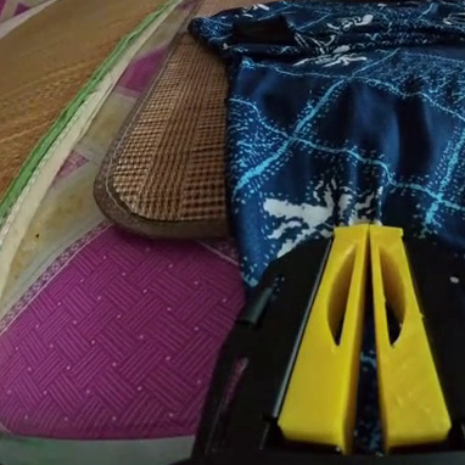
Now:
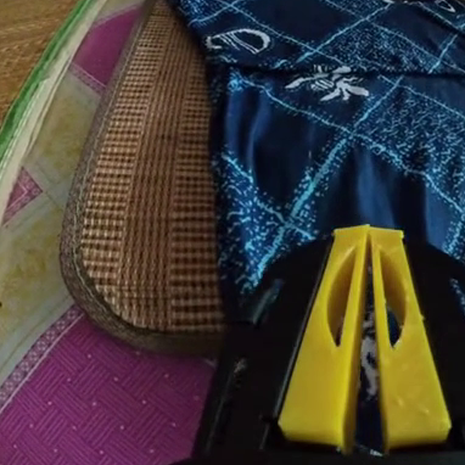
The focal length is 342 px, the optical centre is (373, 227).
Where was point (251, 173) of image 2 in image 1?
[258, 107]
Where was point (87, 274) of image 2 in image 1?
[114, 190]
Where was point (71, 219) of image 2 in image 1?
[107, 161]
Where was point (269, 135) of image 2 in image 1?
[276, 88]
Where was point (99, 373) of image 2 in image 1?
[110, 271]
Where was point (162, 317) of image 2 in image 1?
[173, 211]
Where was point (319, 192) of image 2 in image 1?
[320, 115]
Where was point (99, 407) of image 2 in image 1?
[102, 300]
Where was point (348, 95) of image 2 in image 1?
[348, 62]
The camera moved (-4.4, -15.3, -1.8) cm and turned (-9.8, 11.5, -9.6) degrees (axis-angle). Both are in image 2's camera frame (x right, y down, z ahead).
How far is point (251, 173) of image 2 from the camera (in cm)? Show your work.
Same point in image 1: (258, 107)
Lens distortion: too large to triangulate
Depth by eye ≈ 29.8 cm
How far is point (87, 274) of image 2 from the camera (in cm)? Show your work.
Same point in image 1: (114, 190)
Lens distortion: too large to triangulate
Depth by eye ≈ 21.3 cm
